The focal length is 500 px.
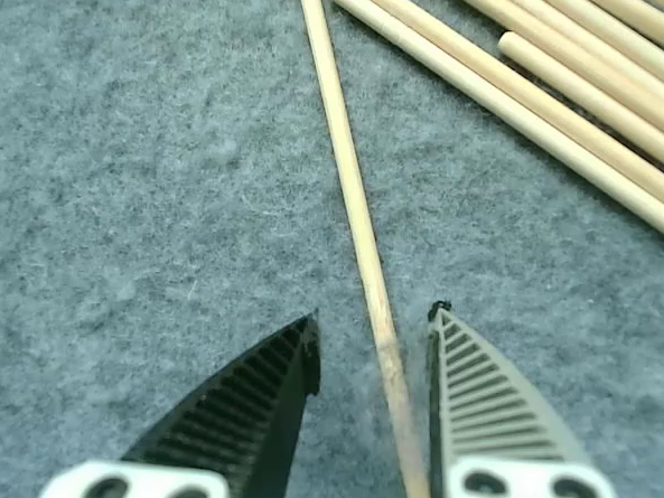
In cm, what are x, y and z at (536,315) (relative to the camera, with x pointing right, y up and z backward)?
(5.2, -1.7, -12.9)

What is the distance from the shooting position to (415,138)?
0.452ft

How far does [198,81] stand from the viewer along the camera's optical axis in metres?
0.149

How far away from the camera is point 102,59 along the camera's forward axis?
15.4cm

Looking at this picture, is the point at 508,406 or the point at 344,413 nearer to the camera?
the point at 508,406

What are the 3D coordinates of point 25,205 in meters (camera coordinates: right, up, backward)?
(-0.093, 0.013, -0.154)

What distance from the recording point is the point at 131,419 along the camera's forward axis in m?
0.142

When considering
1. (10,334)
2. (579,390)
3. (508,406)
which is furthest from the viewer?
(10,334)

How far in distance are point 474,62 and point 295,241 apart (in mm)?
67

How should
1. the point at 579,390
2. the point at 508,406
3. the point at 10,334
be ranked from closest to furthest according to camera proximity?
the point at 508,406 < the point at 579,390 < the point at 10,334

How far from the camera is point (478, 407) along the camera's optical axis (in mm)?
92

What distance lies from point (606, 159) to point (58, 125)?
0.506 ft

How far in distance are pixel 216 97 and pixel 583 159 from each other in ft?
0.331

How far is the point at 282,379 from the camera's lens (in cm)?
10.4

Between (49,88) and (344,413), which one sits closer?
(344,413)

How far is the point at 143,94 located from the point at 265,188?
4.8cm

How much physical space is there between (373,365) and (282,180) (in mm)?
57

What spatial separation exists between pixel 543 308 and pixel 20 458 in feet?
0.498

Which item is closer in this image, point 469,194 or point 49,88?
point 469,194

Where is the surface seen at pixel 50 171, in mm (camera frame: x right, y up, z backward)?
(-85, 23, -153)

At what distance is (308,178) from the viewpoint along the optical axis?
0.463 feet

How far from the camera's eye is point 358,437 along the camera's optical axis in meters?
0.132

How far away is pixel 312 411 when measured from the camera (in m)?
0.135
